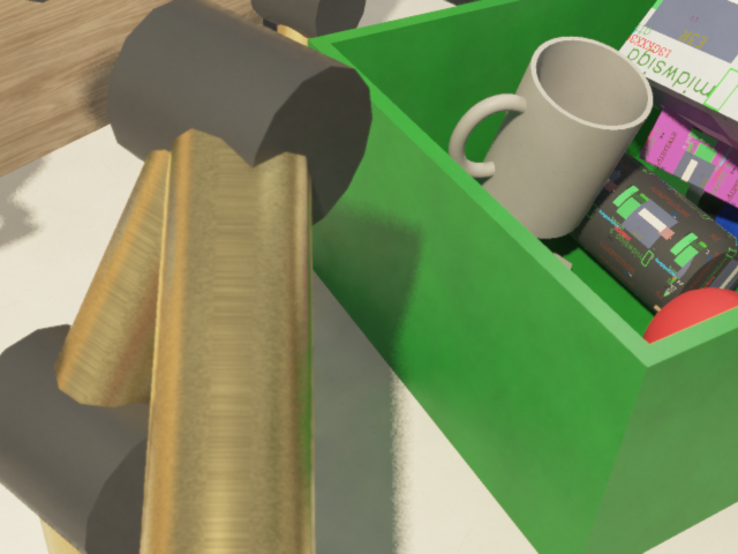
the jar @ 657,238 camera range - 65.6 centimeters
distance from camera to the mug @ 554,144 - 60.3 centimeters
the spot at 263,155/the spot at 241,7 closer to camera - the spot at 263,155
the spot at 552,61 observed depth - 63.7 centimeters
